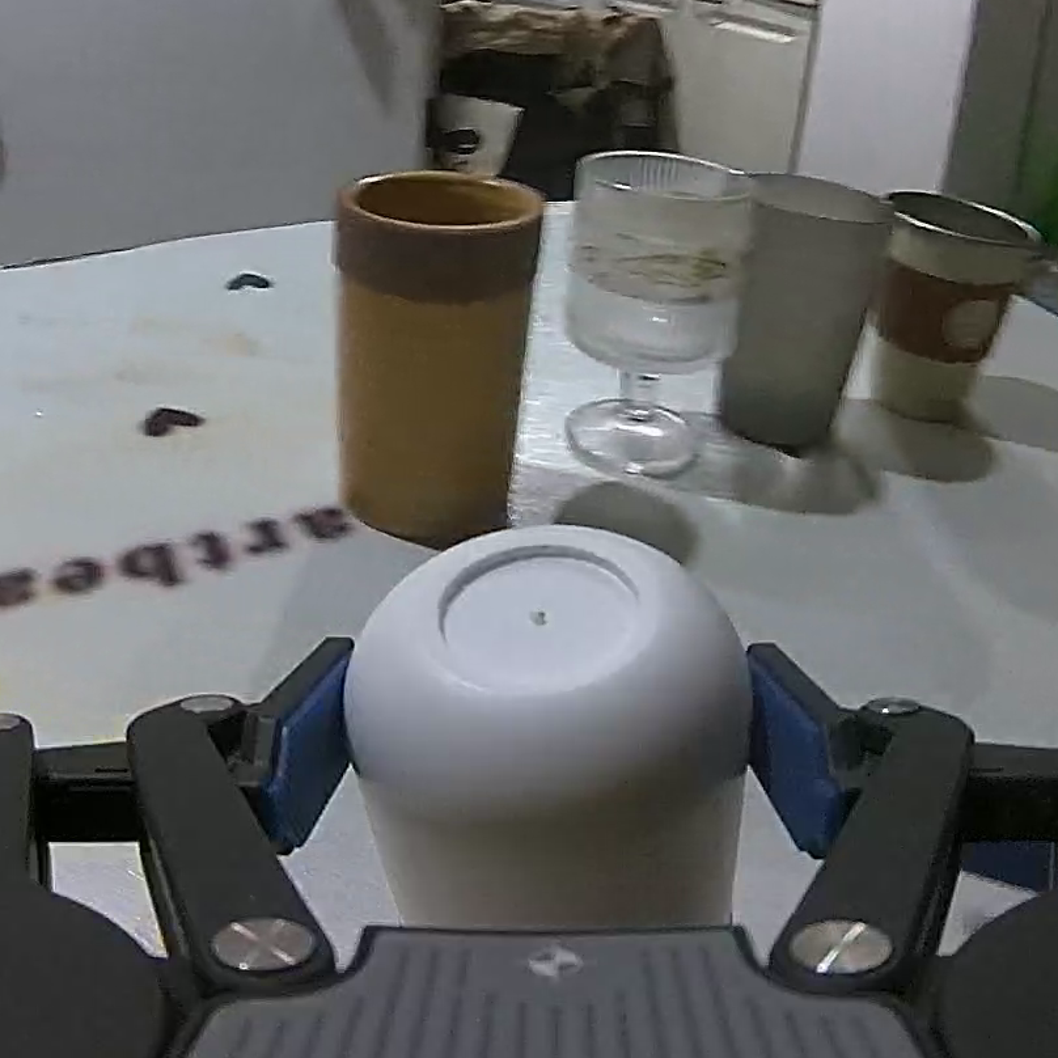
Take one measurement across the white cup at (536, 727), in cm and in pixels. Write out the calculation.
Actual size ~ 5.1 cm
Edges: (346, 727), (749, 727)
Apparent size = 749 - 346 = 403 px
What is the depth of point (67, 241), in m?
1.110
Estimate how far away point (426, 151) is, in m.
1.324
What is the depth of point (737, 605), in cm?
33.7
